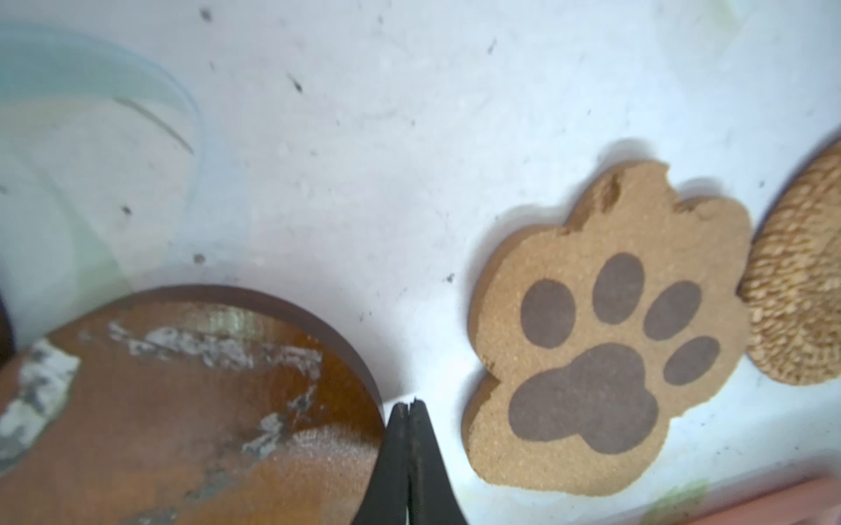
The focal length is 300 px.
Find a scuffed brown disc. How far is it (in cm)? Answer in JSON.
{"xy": [203, 432], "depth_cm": 8.1}
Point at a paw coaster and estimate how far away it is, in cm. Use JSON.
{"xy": [609, 327], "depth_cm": 10.3}
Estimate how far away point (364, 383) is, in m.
0.087
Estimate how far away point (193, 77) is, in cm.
7.1
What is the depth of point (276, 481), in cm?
8.9
